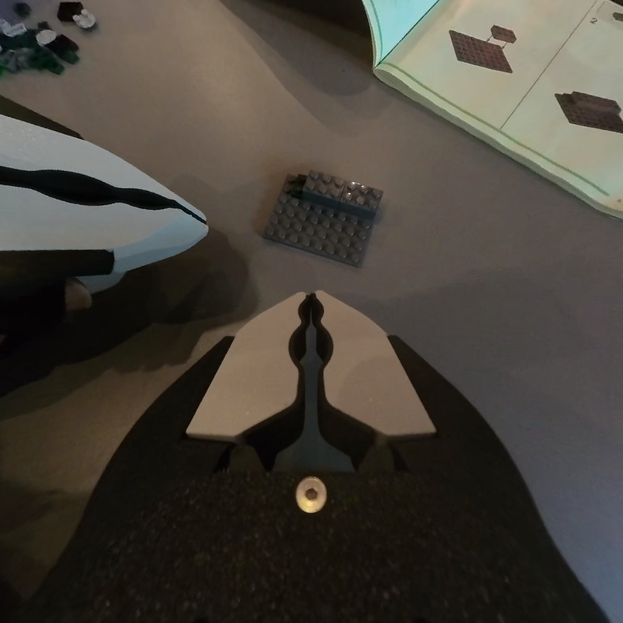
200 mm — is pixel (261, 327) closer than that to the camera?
yes
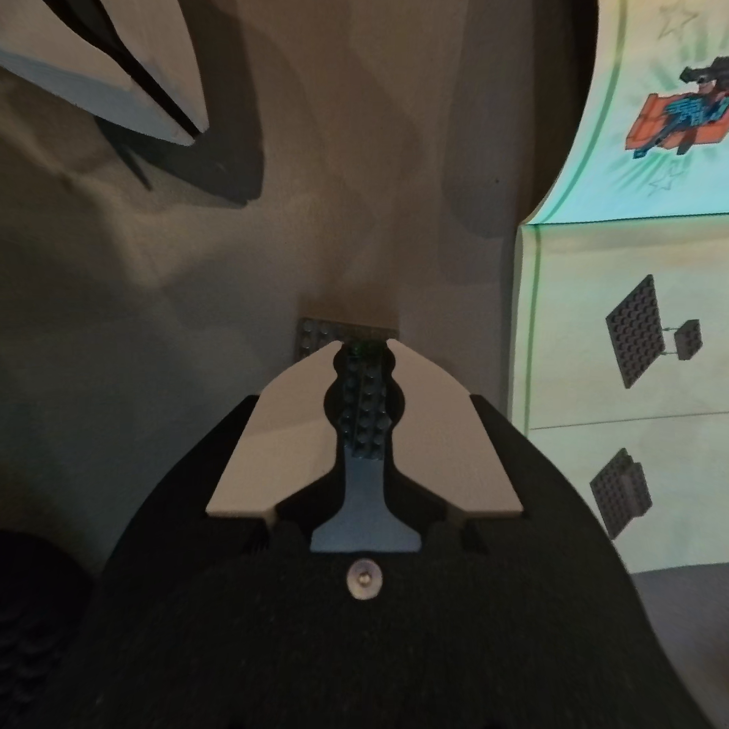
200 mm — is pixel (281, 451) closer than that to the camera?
yes
